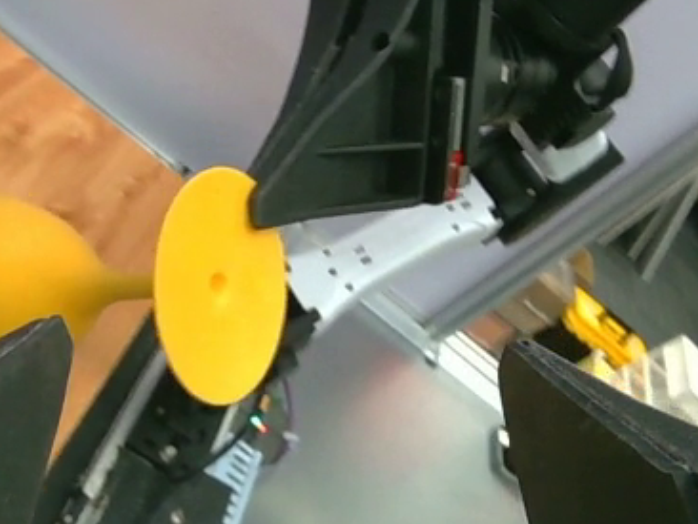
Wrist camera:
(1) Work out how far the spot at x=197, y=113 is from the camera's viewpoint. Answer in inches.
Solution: Depth: 34.3 in.
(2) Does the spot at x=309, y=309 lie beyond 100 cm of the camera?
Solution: no
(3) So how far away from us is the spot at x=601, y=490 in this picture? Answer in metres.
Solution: 0.102 m from the camera.
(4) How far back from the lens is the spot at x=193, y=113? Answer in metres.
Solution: 0.872 m, roughly.
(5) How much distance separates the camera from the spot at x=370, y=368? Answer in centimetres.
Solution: 85.2 cm from the camera.
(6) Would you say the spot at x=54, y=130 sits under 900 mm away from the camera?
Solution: yes
